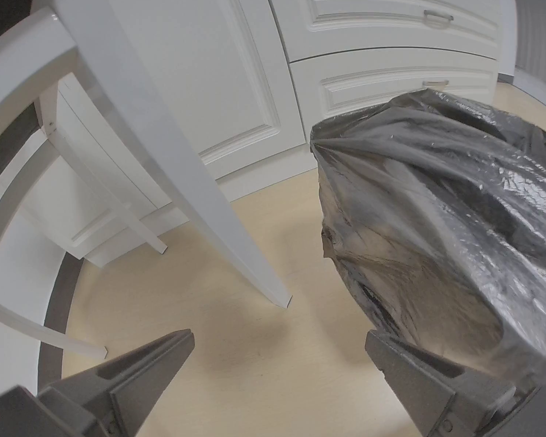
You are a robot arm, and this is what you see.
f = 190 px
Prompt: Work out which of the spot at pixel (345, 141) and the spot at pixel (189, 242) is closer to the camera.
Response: The spot at pixel (345, 141).

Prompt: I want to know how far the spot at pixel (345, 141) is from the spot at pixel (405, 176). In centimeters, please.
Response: About 4.4 cm.

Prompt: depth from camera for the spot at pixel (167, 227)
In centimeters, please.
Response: About 50.5 cm.

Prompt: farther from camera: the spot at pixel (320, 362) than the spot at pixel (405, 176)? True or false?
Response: True.

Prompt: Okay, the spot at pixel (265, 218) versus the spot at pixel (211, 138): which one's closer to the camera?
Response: The spot at pixel (211, 138).

